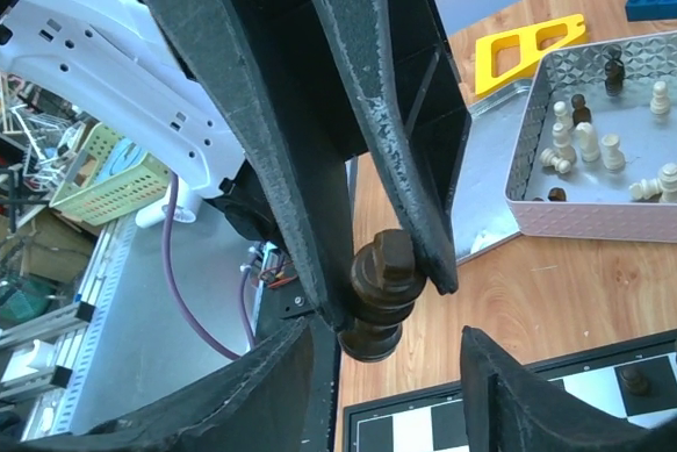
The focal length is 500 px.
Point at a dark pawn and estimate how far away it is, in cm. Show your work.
Pixel: (613, 66)
Edge pixels: (614, 47), (614, 94)
Size in pixels = 94 - 47 = 47 px
Real size ≈ 4.1 cm
Distance = focal length * real size / size in pixels = 500 * 4.1 / 47 = 43.6 cm
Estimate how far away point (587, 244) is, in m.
0.421
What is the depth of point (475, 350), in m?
0.117
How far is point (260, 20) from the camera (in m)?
0.135
